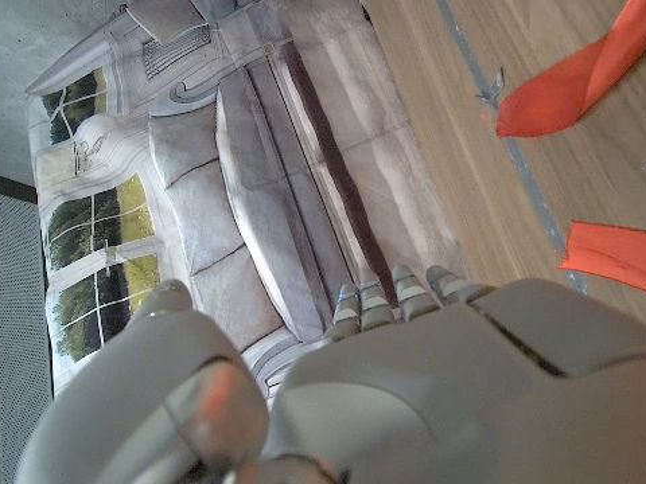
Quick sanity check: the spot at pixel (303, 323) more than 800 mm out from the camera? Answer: no
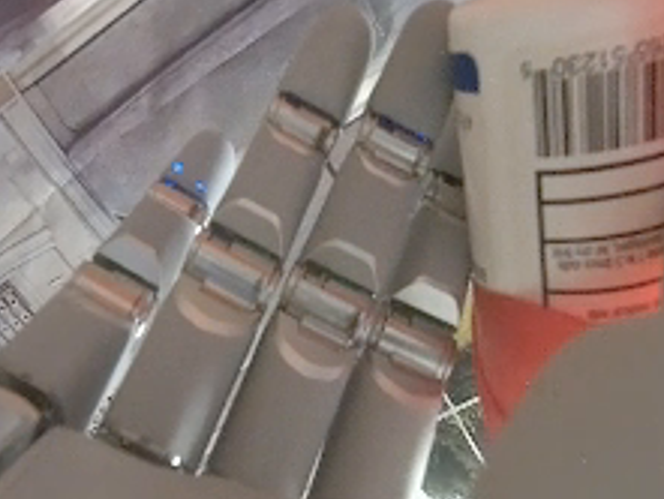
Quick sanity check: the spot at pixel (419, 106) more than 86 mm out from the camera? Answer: yes
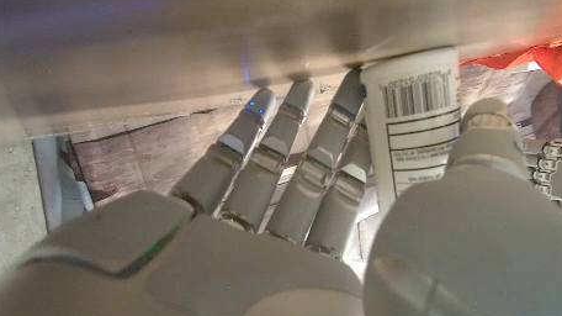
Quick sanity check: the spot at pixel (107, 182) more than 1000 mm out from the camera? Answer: no
